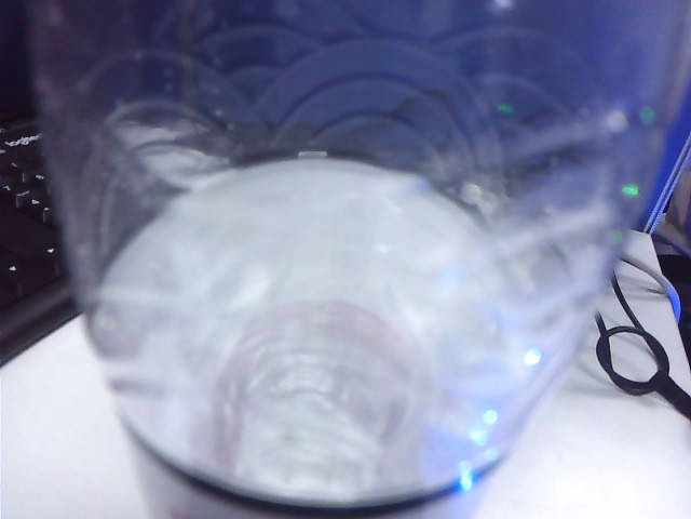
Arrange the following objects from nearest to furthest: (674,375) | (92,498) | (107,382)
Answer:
(92,498)
(107,382)
(674,375)

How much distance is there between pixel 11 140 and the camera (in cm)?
28.2

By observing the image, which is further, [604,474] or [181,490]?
[604,474]

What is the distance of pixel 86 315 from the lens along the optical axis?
0.215 meters

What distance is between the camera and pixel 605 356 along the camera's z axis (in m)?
0.244

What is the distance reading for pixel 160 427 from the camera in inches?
6.59

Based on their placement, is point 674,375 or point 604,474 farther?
point 674,375

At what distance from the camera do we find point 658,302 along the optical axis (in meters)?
0.296

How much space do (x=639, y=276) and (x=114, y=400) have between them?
0.306 meters

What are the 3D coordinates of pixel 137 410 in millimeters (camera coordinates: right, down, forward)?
(-77, 53, 176)

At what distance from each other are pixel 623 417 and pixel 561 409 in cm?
2.8

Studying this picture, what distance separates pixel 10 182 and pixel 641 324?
1.136 feet

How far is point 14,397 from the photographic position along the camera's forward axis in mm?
181

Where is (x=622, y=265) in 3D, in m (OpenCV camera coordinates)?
(0.177, 0.003, 0.326)

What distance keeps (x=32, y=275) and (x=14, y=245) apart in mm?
18

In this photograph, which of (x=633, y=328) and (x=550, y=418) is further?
(x=633, y=328)

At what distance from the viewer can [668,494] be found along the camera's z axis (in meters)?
0.191

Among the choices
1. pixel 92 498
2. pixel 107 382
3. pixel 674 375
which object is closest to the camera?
pixel 92 498

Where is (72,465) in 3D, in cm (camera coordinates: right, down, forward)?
(-9.3, 6.8, 16.3)

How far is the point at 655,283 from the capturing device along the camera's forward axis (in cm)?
31.2

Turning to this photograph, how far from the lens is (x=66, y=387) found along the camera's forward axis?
0.615ft

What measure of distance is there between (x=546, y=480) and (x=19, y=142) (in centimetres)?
32.1
